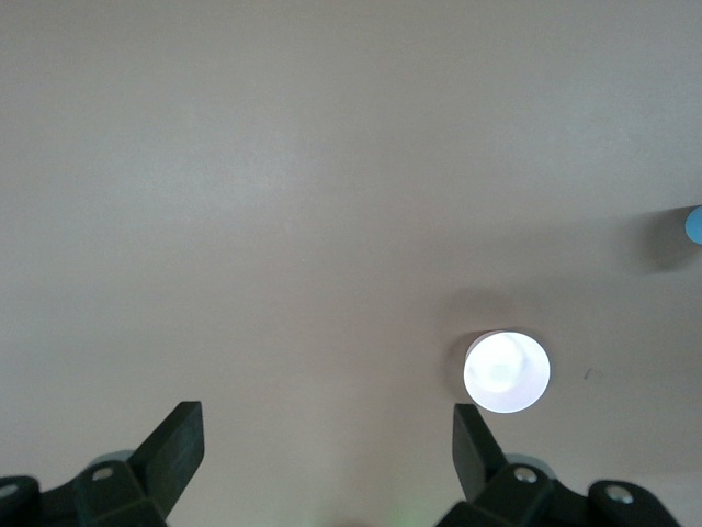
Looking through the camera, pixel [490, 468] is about 11.3 cm away.
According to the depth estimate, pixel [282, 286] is 62.3 cm from the camera.
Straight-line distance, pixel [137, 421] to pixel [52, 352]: 17.0 cm.
